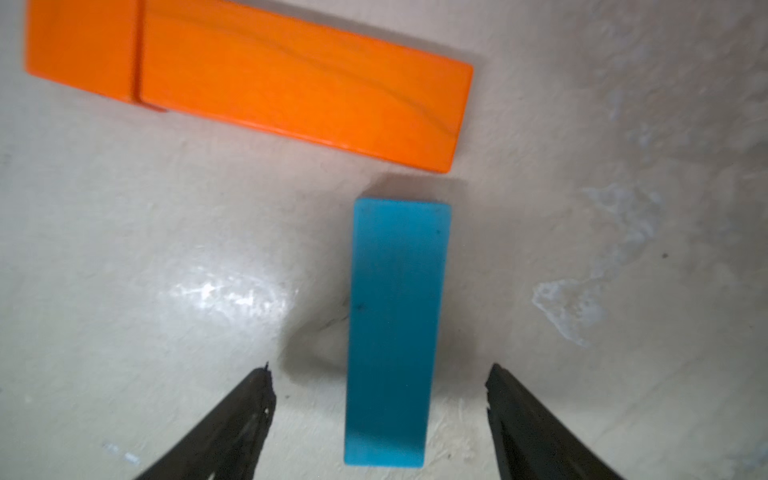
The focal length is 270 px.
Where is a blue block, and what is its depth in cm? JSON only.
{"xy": [401, 231], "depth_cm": 8.3}
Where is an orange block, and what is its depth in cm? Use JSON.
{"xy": [244, 65], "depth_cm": 7.5}
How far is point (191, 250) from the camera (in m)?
0.097
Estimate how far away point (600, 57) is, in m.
0.088
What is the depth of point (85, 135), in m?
0.089
